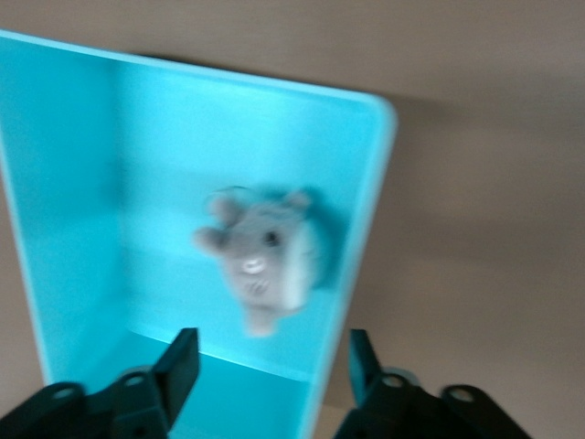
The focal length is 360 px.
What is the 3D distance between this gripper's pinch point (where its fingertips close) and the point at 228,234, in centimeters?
13.5

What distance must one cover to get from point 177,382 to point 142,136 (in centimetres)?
25.0

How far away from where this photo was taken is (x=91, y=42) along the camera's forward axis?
0.294m

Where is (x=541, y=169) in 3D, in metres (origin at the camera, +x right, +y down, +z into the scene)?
(0.183, -0.040, 0.261)

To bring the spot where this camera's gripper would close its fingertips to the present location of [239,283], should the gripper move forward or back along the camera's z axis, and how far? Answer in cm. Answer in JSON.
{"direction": "forward", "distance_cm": 11.2}

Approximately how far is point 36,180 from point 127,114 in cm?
9.4

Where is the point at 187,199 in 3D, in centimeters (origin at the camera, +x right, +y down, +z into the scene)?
(-10.1, -2.2, 33.3)

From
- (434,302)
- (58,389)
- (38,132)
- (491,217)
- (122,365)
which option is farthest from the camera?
(122,365)

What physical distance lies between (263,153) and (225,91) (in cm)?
5.8

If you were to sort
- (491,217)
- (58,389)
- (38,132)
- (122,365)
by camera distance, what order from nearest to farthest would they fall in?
1. (58,389)
2. (38,132)
3. (491,217)
4. (122,365)

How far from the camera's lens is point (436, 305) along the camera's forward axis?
322 millimetres

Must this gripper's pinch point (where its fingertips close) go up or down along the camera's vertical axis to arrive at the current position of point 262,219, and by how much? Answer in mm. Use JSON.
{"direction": "up", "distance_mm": 65}

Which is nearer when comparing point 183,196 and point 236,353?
point 183,196

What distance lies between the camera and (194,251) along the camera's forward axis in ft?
1.164

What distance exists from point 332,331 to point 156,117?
231mm

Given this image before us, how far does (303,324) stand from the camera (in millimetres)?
362

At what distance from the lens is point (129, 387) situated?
0.110 metres

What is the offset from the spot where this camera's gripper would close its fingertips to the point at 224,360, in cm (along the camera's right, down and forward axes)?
(-7.1, 9.5, 24.1)

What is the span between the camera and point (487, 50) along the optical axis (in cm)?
23.9

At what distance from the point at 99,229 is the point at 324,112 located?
235 millimetres

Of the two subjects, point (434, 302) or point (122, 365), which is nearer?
point (434, 302)

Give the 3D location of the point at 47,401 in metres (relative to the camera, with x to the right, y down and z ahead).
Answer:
(-0.072, 0.052, 0.102)

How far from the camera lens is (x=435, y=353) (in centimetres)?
34.3

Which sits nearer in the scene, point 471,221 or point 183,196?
point 471,221

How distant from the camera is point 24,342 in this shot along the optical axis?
474mm

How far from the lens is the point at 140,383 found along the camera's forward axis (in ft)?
0.370

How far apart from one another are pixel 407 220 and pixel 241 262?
0.141 metres
